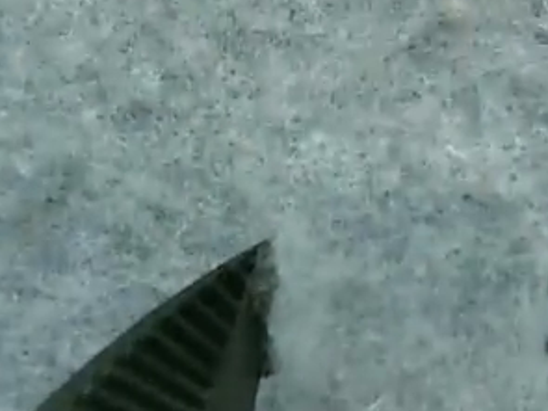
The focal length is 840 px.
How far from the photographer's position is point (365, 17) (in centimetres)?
13.0

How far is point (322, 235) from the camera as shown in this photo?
13.2 centimetres

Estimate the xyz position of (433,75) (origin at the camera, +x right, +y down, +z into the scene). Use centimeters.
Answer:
(2.5, -2.0, 12.9)

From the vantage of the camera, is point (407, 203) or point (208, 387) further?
point (407, 203)

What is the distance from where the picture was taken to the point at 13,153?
0.454ft

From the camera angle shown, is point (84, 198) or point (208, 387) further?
point (84, 198)

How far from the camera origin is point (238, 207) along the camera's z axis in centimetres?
13.4

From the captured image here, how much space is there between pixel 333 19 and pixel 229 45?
1.7cm

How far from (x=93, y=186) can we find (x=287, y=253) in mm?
33

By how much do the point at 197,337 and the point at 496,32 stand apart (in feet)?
0.213

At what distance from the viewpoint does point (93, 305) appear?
13.8cm

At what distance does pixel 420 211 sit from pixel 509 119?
0.020 m

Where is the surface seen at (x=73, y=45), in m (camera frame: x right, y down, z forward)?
(-0.032, -0.026, 0.137)

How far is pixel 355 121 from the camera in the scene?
0.131 m

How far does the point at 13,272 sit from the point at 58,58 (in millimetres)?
35

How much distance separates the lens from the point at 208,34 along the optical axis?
5.27 inches

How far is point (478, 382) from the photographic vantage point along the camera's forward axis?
5.12 inches

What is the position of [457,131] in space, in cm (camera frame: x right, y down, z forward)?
(2.9, -1.2, 12.9)

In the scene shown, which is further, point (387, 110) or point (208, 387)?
point (387, 110)

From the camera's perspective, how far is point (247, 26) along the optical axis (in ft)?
0.436
